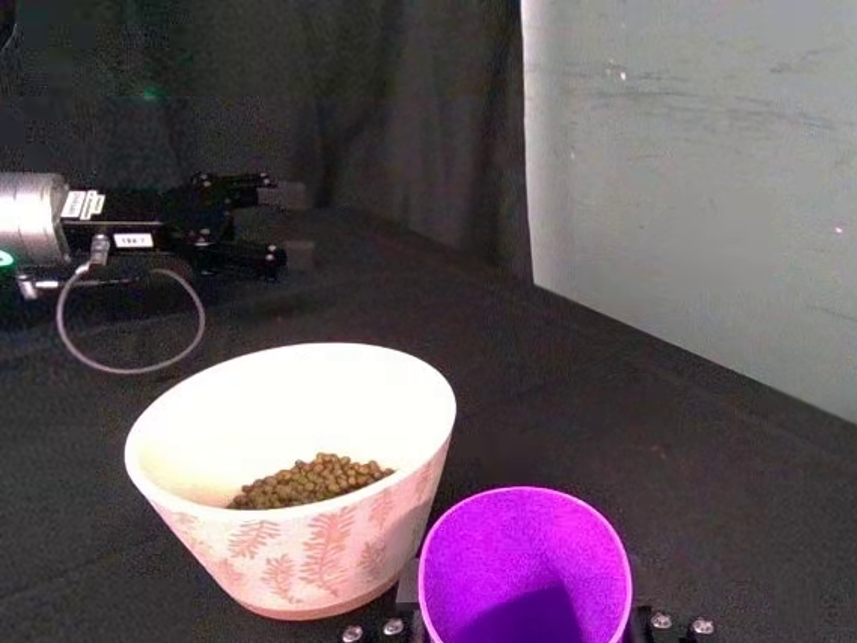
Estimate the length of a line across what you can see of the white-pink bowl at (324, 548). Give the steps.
Physical span ≈ 12.8 cm
Edges: (194, 557), (429, 366)
Apparent span = √((429 − 194)² + (557 − 366)²) = 303 px
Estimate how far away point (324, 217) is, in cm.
85.1
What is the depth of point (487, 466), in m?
0.344
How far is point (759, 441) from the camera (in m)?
0.358
